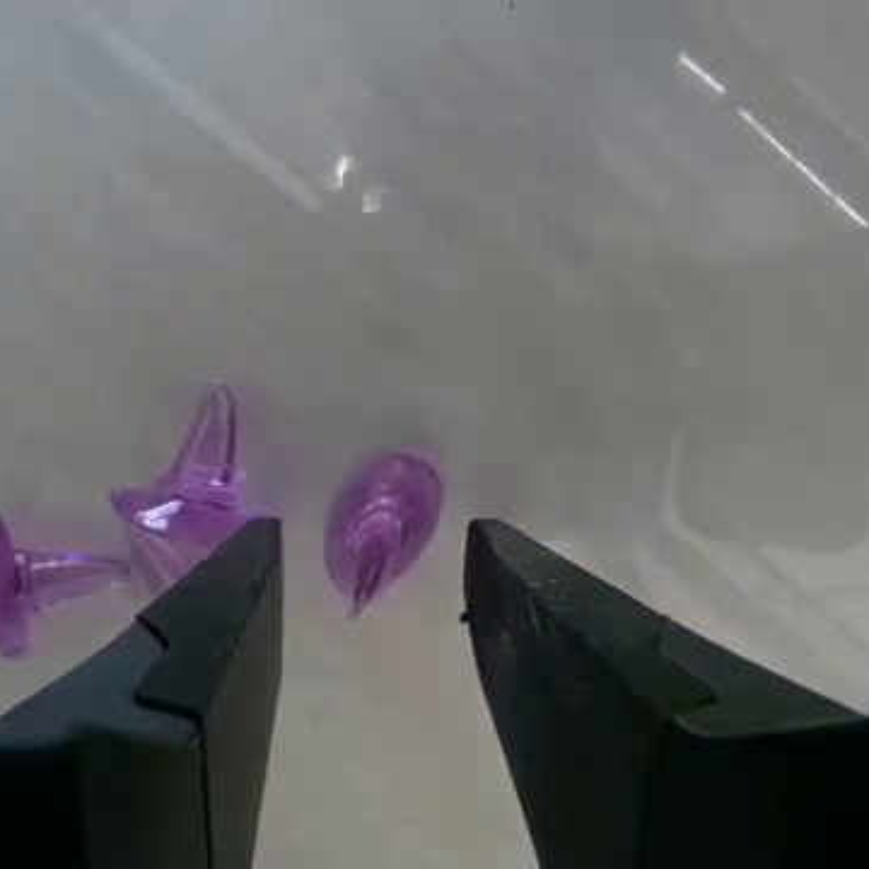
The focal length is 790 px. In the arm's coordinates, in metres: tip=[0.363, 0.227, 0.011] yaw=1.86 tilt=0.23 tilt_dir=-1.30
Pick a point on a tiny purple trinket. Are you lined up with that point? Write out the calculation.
Tiny purple trinket: at (385, 508)
Where the gripper would land: (401, 538)
Gap right in the picture: about -0.003 m
Gap up in the picture: about 0.004 m
Picture right, in the arm's axes = (cos(yaw), sin(yaw)) = (cos(1.86), sin(1.86)) = (-0.285, 0.958)
Picture up, in the arm's axes = (-sin(yaw), cos(yaw)) = (-0.958, -0.285)
Move = gap right * picture right + gap up * picture up = -0.003 * (-0.285, 0.958) + 0.004 * (-0.958, -0.285) = (-0.003, -0.004) m
New position = tip + move = (0.363, 0.227) + (-0.003, -0.004) = (0.360, 0.223) m
Distance to move = sqrt((-0.003)^2 + (-0.004)^2) = 0.005 m
Lined up (within 0.02 m)? 0.005 < 0.02, so yes
